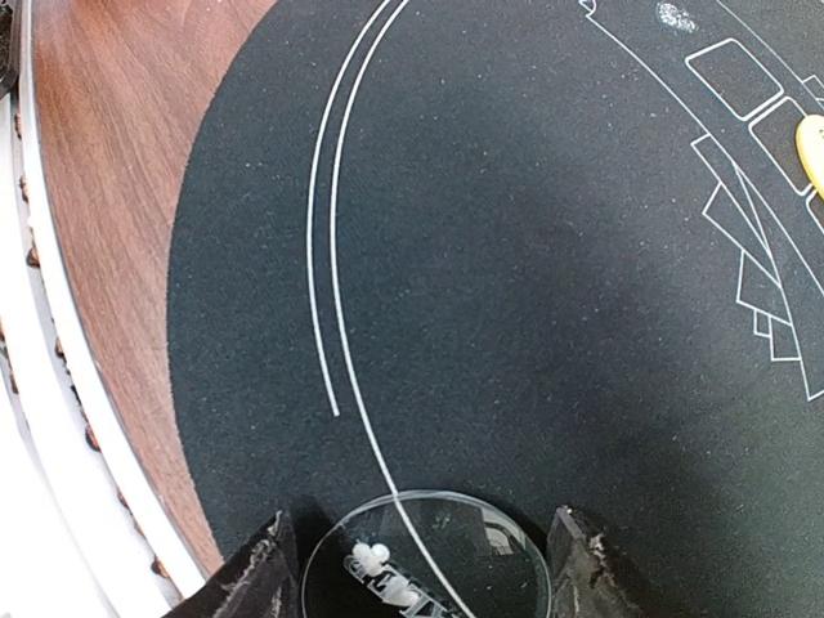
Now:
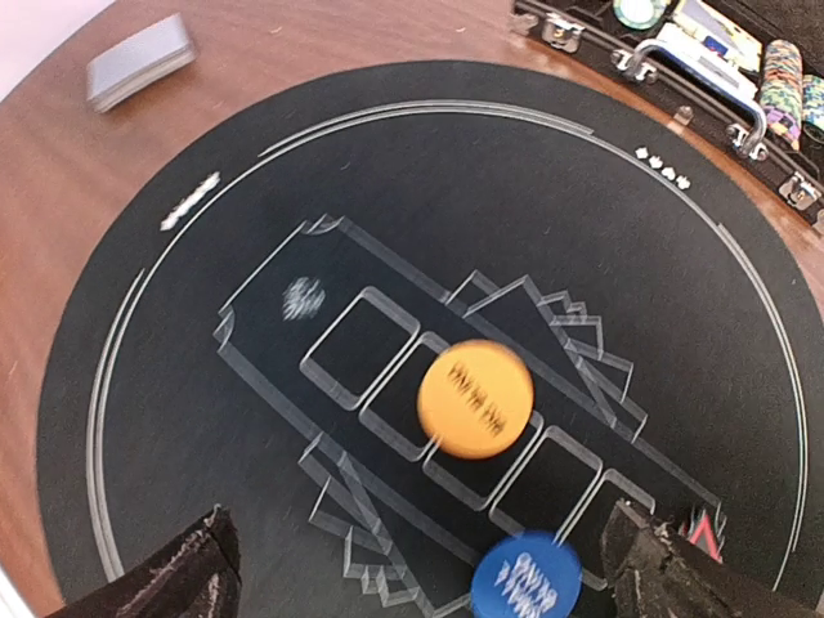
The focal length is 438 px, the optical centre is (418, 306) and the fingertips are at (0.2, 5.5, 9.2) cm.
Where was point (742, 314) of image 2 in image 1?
out of view
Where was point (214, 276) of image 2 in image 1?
out of view
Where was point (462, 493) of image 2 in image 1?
out of view
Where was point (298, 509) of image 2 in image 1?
[689, 197]
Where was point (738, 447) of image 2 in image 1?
out of view
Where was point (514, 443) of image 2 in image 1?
out of view
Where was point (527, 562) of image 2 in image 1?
out of view
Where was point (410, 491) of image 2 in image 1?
[796, 225]
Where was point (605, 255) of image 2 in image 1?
out of view
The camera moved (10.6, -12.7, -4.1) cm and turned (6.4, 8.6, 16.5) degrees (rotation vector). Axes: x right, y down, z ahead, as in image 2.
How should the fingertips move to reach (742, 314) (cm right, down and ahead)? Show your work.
In image 1: out of view, so can't triangulate
Depth by eye ~ 20.5 cm
Right of the camera ~ 18.7 cm
Down from the camera ~ 0.5 cm
From the fingertips = (right, down, depth) - fingertips = (18.7, 0.5, 20.5) - (0.2, 5.5, 9.2) = (18.5, -5.0, 11.3) cm
If I closed now, would that point be between the fingertips? no
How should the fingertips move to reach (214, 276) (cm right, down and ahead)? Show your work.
In image 1: out of view, so can't triangulate
Depth by eye ~ 20.7 cm
Right of the camera ~ -10.5 cm
Down from the camera ~ -1.5 cm
From the fingertips = (right, down, depth) - fingertips = (-10.5, -1.5, 20.7) - (0.2, 5.5, 9.2) = (-10.7, -7.0, 11.5) cm
If I closed now, would that point be between the fingertips? no
